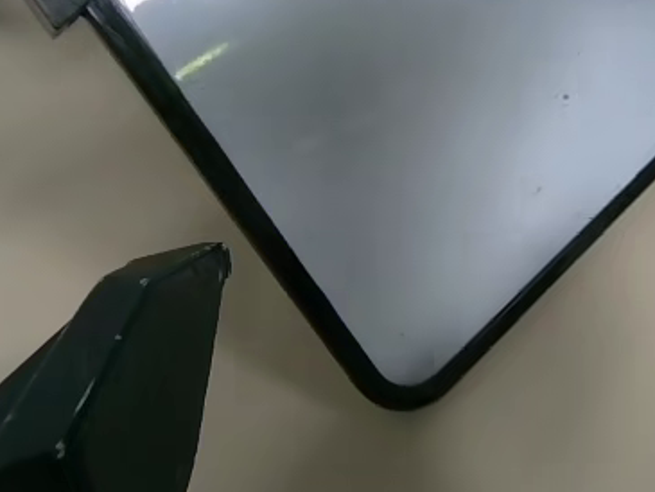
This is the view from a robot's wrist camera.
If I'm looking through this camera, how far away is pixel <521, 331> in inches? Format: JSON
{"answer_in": 5.6}
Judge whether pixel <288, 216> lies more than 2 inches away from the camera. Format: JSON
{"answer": true}
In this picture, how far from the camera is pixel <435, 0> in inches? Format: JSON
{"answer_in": 5.3}
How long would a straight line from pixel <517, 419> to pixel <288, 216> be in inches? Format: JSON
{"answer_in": 2.3}
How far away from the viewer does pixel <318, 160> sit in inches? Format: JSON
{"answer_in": 5.0}
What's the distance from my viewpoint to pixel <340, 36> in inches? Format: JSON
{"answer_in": 5.0}
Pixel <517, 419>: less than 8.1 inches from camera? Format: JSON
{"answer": true}
